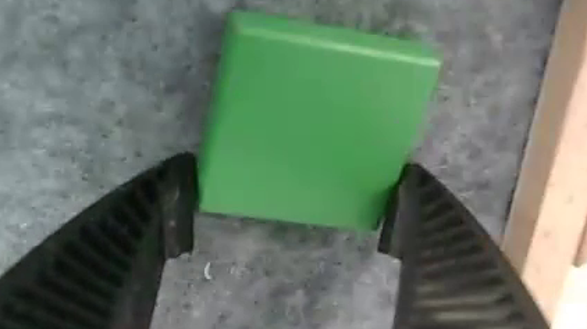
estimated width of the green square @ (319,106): 3.5cm
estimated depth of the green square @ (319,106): 10.3cm
